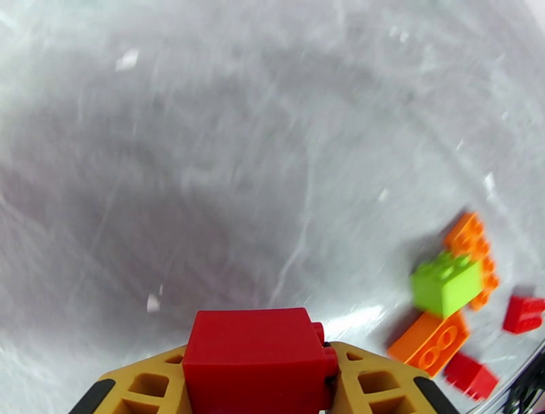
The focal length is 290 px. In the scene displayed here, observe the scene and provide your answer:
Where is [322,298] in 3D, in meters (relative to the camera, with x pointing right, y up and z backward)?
(0.030, -0.042, -0.138)

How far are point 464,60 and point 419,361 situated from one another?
0.223m

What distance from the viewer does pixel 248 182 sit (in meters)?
0.133

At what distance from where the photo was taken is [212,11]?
5.10 inches

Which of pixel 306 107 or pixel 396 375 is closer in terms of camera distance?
pixel 396 375

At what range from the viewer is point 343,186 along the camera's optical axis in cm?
13.9

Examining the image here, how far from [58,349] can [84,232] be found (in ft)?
0.252

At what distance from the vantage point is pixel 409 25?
148 millimetres

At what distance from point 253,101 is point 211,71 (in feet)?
0.090

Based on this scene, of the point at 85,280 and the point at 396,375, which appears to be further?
the point at 85,280

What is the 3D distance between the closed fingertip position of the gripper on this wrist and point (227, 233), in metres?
0.061

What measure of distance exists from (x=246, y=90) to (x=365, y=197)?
82 millimetres

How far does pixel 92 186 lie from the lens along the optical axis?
0.400ft

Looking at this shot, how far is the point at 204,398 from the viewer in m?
0.063

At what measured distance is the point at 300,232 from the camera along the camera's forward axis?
136mm

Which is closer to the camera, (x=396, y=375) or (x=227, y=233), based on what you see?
(x=396, y=375)

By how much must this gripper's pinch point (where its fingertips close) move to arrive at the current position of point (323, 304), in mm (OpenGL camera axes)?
(28, 3, -48)

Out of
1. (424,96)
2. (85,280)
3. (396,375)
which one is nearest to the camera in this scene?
(396,375)

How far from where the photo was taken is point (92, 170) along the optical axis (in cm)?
12.2

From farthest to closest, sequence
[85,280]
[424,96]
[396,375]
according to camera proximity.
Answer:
[424,96]
[85,280]
[396,375]

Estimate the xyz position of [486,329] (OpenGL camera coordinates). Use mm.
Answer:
(179, -92, -158)

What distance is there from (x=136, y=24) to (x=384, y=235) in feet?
0.612

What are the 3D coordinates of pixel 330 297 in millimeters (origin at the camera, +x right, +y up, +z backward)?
(34, -41, -138)

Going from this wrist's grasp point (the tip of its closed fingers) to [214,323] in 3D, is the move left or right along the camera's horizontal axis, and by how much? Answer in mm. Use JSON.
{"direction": "left", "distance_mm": 18}

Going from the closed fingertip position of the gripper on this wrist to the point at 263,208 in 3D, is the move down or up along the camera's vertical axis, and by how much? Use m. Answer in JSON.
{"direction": "up", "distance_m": 0.052}

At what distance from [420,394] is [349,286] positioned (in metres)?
0.090

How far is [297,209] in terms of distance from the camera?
13.6 centimetres
